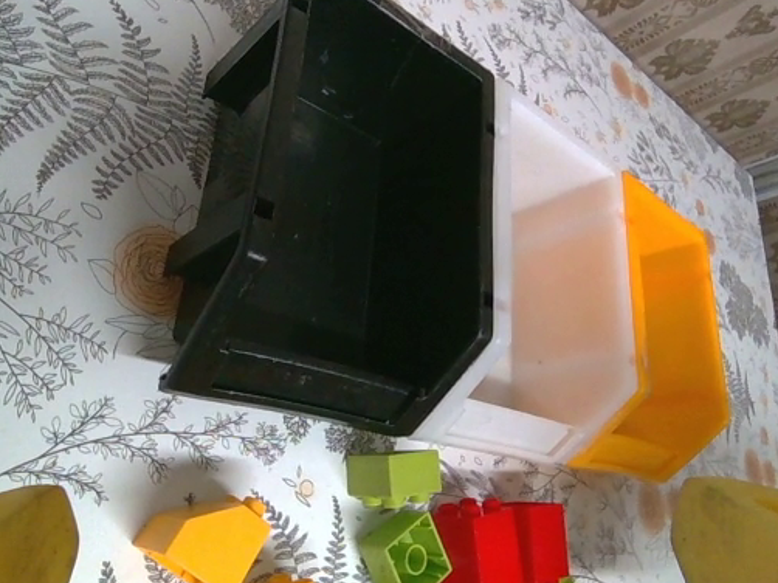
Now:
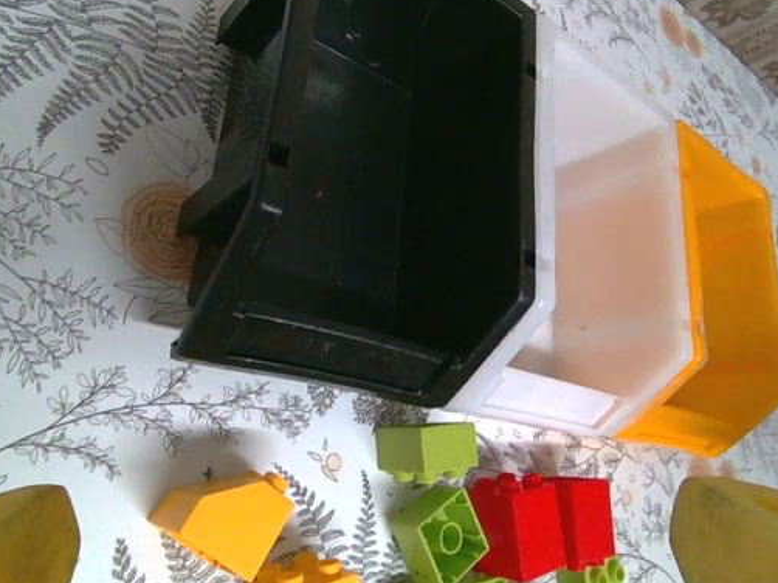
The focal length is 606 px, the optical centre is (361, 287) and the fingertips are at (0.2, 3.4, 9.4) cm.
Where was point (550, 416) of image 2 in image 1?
[509, 444]
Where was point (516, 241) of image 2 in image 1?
[477, 283]
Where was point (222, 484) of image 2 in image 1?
[204, 509]
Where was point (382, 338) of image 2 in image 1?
[353, 372]
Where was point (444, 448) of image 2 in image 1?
[409, 475]
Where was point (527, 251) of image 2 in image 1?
[486, 293]
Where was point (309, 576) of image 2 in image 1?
out of view
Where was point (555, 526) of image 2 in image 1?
[513, 548]
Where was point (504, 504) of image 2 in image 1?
[466, 528]
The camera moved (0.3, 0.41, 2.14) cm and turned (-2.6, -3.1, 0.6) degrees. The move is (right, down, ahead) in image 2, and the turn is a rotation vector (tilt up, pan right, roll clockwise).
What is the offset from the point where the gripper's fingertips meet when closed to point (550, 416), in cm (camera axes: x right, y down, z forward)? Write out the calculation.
Same point in image 1: (509, 444)
Lens distortion: small
Corrected for the turn = (509, 444) rotated by (2.6, 3.1, -0.6) degrees = (544, 415)
Shift in x = 544 - 550 = -6 px, too small to triangulate
Depth by eye ≈ 29.7 cm
Right of the camera = (x - centre x) · depth / focal length = (550 - 361) · 29.7 / 606 = 9.3 cm
Down from the camera = (y - centre y) · depth / focal length = (416 - 287) · 29.7 / 606 = 6.3 cm
Offset = (right, down, depth) - fingertips = (9.3, 6.3, 29.7) - (0.2, 3.4, 9.4) = (9.1, 2.9, 20.3) cm
If I closed now, would that point be between the fingertips? no
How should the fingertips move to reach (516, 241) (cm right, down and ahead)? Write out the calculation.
Same point in image 1: (477, 283)
Lens distortion: small
Corrected for the turn = (477, 283) rotated by (2.6, 3.1, -0.6) degrees = (511, 254)
Shift in y = 254 - 241 = 13 px
Pixels from centre = 254 - 287 = -33 px
Depth = (focal length · move down - pixels from centre · move ahead) / shift = (606 · 0.41 - (-33) · 2.14) / 13 = (248.46 - (-70.62)) / 13 = 319.08 / 13 = 24.5 cm
Right of the camera = (x - centre x) · depth / focal length = (516 - 361) · 24.5 / 606 = 6.3 cm
Down from the camera = (y - centre y) · depth / focal length = (241 - 287) · 24.5 / 606 = -1.9 cm
Offset = (right, down, depth) - fingertips = (6.3, -1.9, 24.5) - (0.2, 3.4, 9.4) = (6.1, -5.3, 15.1) cm
If I closed now, would that point be between the fingertips? no
